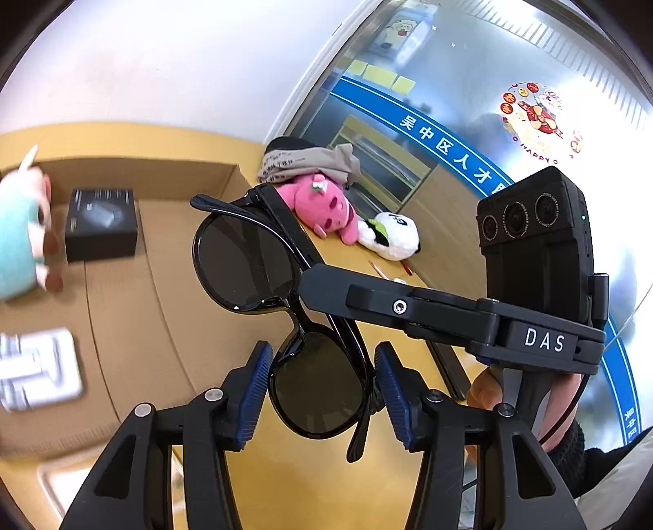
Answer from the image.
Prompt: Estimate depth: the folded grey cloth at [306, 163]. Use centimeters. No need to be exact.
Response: ~61 centimeters.

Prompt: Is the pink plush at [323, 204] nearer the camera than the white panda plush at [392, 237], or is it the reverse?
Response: The pink plush.

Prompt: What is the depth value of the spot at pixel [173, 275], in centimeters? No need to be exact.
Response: ~28 centimeters.

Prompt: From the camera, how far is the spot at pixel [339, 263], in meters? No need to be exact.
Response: ~0.54 meters.

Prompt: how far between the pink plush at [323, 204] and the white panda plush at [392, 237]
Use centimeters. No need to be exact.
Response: ~23 centimeters.

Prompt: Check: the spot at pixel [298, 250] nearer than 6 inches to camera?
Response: Yep.

